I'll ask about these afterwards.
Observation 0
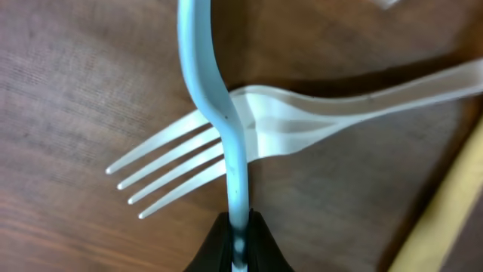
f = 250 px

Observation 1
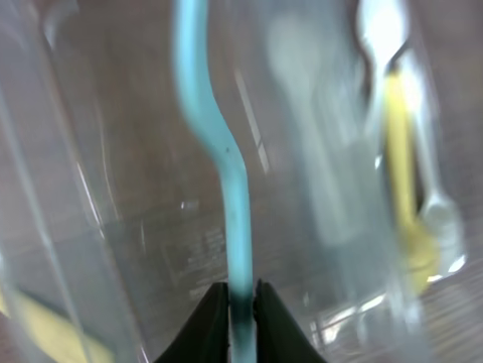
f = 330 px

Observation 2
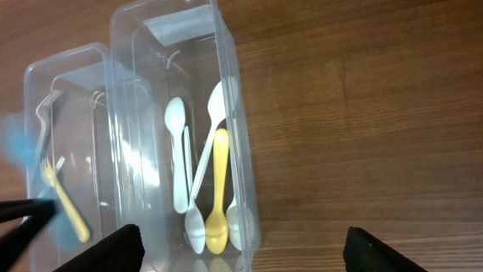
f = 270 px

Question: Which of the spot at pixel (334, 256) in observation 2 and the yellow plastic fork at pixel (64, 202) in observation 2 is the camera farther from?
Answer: yellow plastic fork at pixel (64, 202) in observation 2

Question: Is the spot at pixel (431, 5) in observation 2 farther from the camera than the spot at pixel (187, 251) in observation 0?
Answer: Yes.

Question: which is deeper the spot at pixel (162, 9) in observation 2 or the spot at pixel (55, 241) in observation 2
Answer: spot at pixel (55, 241) in observation 2

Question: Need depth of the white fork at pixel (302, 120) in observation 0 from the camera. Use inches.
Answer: 3.1

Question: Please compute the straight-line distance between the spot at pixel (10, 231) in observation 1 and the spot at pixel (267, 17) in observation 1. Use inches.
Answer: 9.0

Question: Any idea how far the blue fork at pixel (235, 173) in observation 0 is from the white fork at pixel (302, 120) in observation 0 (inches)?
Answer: 1.1

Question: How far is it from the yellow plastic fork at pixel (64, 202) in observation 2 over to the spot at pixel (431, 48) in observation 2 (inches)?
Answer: 21.7

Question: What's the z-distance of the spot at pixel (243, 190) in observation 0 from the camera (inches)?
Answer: 3.4

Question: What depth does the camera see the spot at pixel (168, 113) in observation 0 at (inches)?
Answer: 3.2

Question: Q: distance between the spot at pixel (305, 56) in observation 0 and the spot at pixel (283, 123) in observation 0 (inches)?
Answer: 0.9

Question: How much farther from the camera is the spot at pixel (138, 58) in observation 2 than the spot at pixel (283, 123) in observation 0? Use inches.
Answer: 10.8

